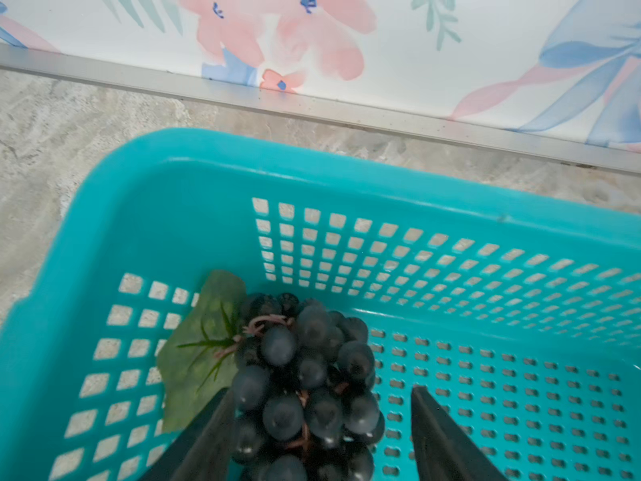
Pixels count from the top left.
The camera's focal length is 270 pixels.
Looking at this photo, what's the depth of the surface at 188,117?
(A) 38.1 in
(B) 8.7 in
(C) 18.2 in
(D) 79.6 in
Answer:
(B) 8.7 in
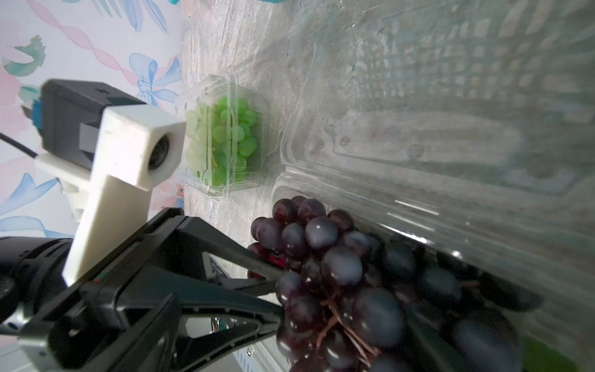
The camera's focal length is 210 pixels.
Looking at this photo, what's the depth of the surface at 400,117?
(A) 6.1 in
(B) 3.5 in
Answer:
(A) 6.1 in
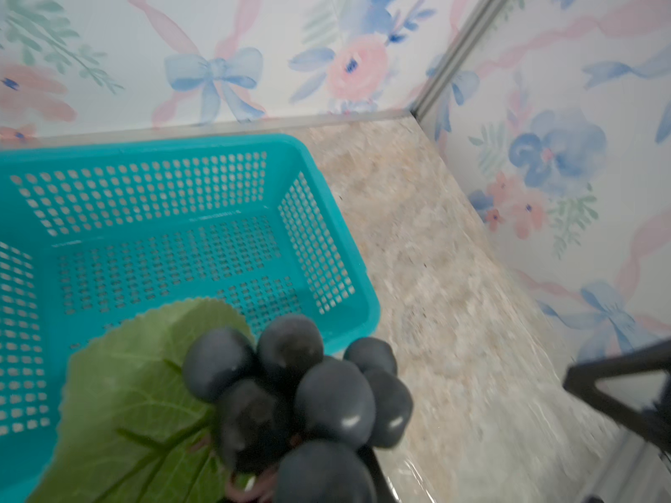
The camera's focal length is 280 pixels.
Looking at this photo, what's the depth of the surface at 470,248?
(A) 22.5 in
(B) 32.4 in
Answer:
(A) 22.5 in
